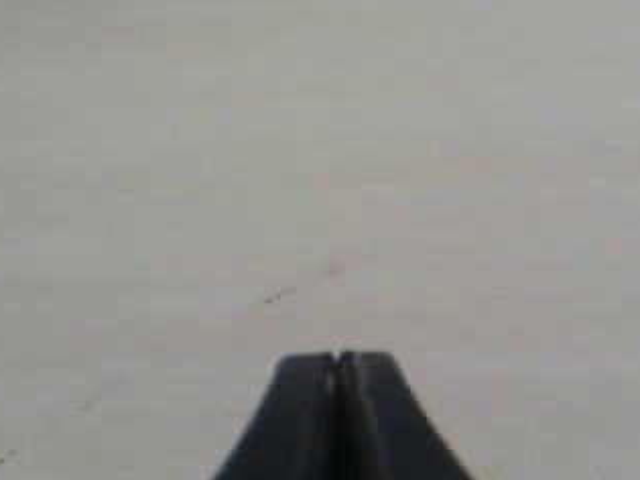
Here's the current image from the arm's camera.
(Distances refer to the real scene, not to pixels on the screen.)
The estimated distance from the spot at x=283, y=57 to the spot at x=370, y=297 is 18.9 cm.
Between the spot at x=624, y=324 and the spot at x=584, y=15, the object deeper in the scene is the spot at x=584, y=15.
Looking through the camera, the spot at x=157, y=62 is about 52.6 cm away.
